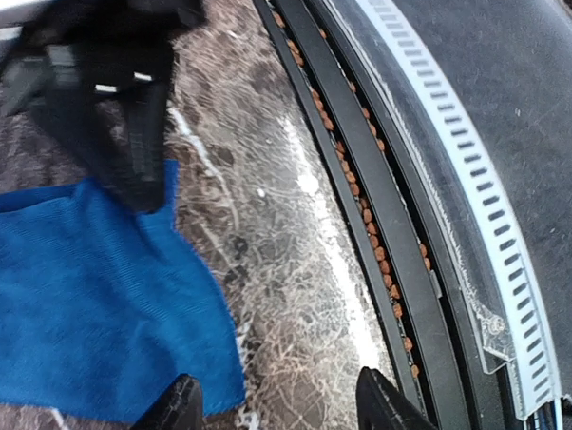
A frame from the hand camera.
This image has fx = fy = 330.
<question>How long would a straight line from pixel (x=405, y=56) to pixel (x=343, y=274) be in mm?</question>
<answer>177</answer>
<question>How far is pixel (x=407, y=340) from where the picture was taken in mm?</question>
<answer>177</answer>
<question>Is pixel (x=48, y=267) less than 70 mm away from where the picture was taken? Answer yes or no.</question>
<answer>no</answer>
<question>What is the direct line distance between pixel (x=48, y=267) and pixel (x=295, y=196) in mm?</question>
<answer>152</answer>
